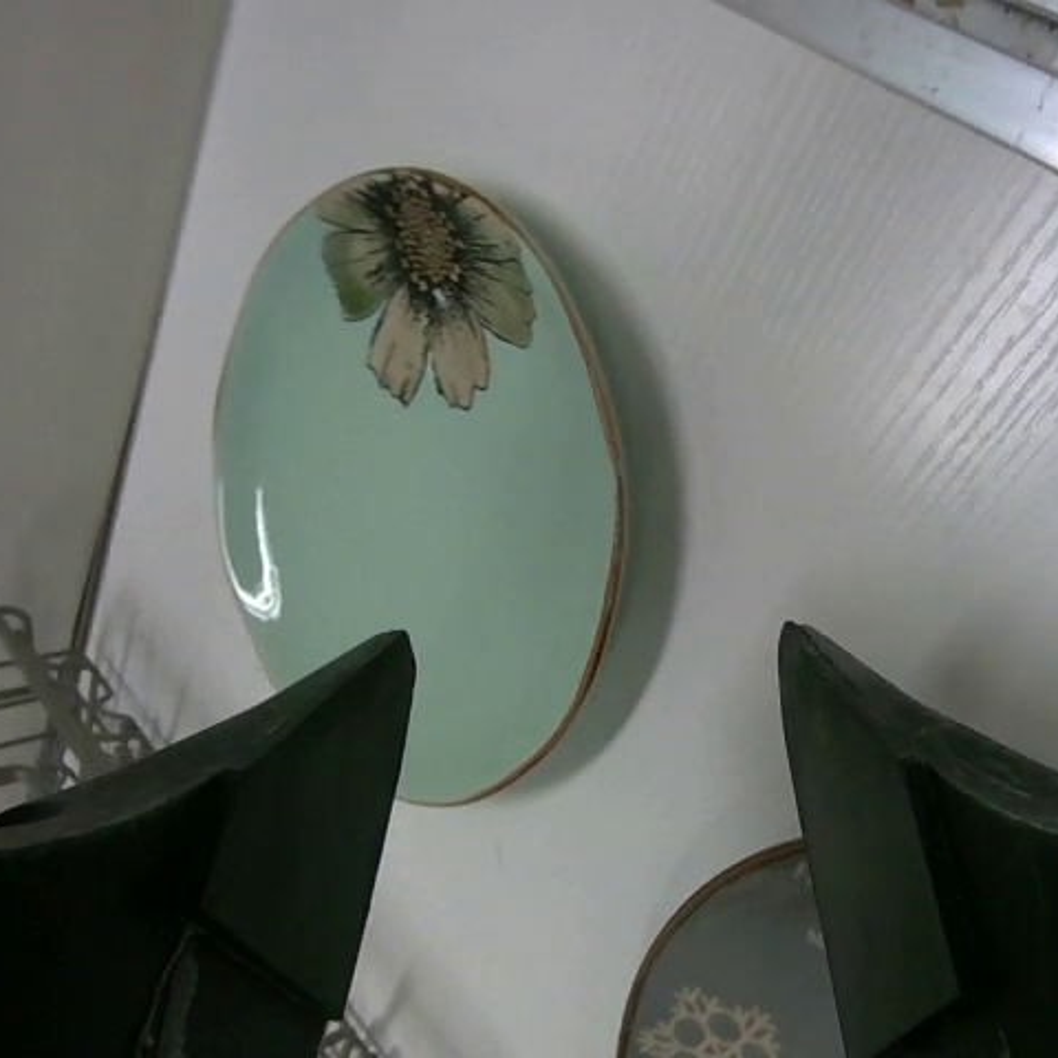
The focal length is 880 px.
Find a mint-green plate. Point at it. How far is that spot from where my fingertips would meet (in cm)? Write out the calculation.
Where the fingertips would meet: pixel (595, 648), depth ≈ 14.9 cm
Mint-green plate: pixel (448, 512), depth ≈ 28.9 cm
Ahead = object depth - fingertip depth = 28.9 - 14.9 = 14.0 cm
Right of the fingertips ≈ -5.4 cm
Down from the fingertips ≈ -2.7 cm
Total distance = √(ahead² + right² + down²) = √(14.0² + (-5.4)² + (-2.7)²) = 15.2 cm
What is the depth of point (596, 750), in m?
0.258
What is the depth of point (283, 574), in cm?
33.8
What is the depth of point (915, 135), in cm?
18.7
